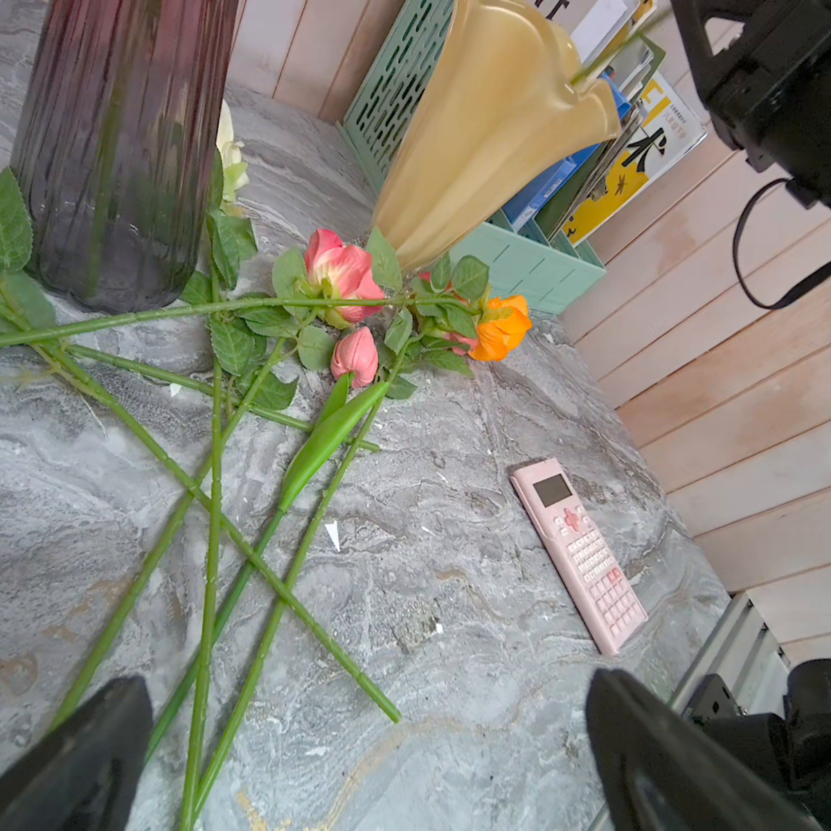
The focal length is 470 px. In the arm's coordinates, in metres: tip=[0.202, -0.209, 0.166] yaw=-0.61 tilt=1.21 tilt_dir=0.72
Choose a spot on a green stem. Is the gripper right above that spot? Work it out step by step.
Green stem: pixel (312, 529)
Going straight down, the gripper lands at: (171, 756)
Error right in the picture ≈ 0.057 m
Error up in the picture ≈ 0.113 m
Picture right, in the arm's axes = (cos(yaw), sin(yaw)) = (cos(-0.61), sin(-0.61)) = (0.820, -0.573)
Picture up, in the arm's axes = (-sin(yaw), cos(yaw)) = (0.573, 0.820)
Move = error right × picture right + error up × picture up = 0.057 × (0.820, -0.573) + 0.113 × (0.573, 0.820) = (0.111, 0.060) m
New position = tip + move = (0.202, -0.209) + (0.111, 0.060) = (0.313, -0.149) m
Distance to move = √(0.111² + 0.060²) = 0.126 m
Lined up (within 0.02 m)? 0.126 ≥ 0.02, so no
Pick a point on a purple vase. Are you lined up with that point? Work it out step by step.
Purple vase: pixel (118, 119)
Going straight down, the gripper lands at: (171, 756)
Error right in the picture ≈ -0.105 m
Error up in the picture ≈ 0.212 m
Picture right, in the arm's axes = (cos(yaw), sin(yaw)) = (cos(-0.61), sin(-0.61)) = (0.820, -0.573)
Picture up, in the arm's axes = (-sin(yaw), cos(yaw)) = (0.573, 0.820)
Move = error right × picture right + error up × picture up = -0.105 × (0.820, -0.573) + 0.212 × (0.573, 0.820) = (0.035, 0.234) m
New position = tip + move = (0.202, -0.209) + (0.035, 0.234) = (0.237, 0.025) m
Distance to move = √(0.035² + 0.234²) = 0.237 m
Lined up (within 0.02 m)? 0.237 ≥ 0.02, so no
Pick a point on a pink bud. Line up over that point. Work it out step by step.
Pink bud: pixel (354, 353)
Going straight down, the gripper lands at: (171, 756)
Error right in the picture ≈ 0.066 m
Error up in the picture ≈ 0.236 m
Picture right, in the arm's axes = (cos(yaw), sin(yaw)) = (cos(-0.61), sin(-0.61)) = (0.820, -0.573)
Picture up, in the arm's axes = (-sin(yaw), cos(yaw)) = (0.573, 0.820)
Move = error right × picture right + error up × picture up = 0.066 × (0.820, -0.573) + 0.236 × (0.573, 0.820) = (0.189, 0.156) m
New position = tip + move = (0.202, -0.209) + (0.189, 0.156) = (0.391, -0.053) m
Distance to move = √(0.189² + 0.156²) = 0.245 m
Lined up before the move (within 0.02 m)? 0.245 ≥ 0.02, so no
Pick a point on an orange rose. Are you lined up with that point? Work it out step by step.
Orange rose: pixel (501, 330)
Going straight down, the gripper lands at: (171, 756)
Error right in the picture ≈ 0.226 m
Error up in the picture ≈ 0.342 m
Picture right, in the arm's axes = (cos(yaw), sin(yaw)) = (cos(-0.61), sin(-0.61)) = (0.820, -0.573)
Picture up, in the arm's axes = (-sin(yaw), cos(yaw)) = (0.573, 0.820)
Move = error right × picture right + error up × picture up = 0.226 × (0.820, -0.573) + 0.342 × (0.573, 0.820) = (0.381, 0.151) m
New position = tip + move = (0.202, -0.209) + (0.381, 0.151) = (0.583, -0.058) m
Distance to move = √(0.381² + 0.151²) = 0.410 m
Lined up (within 0.02 m)? 0.410 ≥ 0.02, so no
